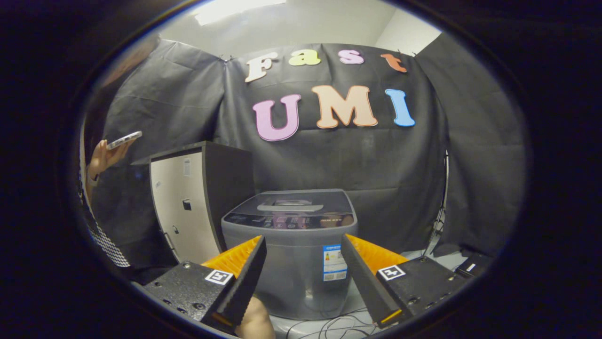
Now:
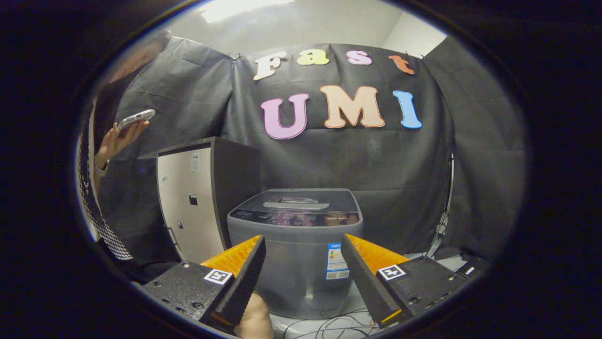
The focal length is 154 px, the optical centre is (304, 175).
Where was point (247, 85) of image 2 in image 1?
[238, 87]
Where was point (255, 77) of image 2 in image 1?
[246, 79]
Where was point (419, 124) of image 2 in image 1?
[413, 122]
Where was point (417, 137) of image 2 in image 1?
[411, 135]
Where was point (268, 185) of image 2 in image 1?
[262, 188]
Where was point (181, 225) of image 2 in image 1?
[176, 230]
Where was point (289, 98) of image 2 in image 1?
[281, 99]
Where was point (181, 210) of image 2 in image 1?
[176, 216]
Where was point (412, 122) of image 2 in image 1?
[405, 120]
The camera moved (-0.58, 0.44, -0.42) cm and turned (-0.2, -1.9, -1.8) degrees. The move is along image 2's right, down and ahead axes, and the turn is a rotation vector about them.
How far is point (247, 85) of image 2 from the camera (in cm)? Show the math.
Same point in image 1: (238, 87)
Lens distortion: too large to triangulate
Depth: about 89.5 cm
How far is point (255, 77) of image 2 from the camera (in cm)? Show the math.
Same point in image 1: (246, 79)
Lens distortion: too large to triangulate
Depth: about 89.5 cm
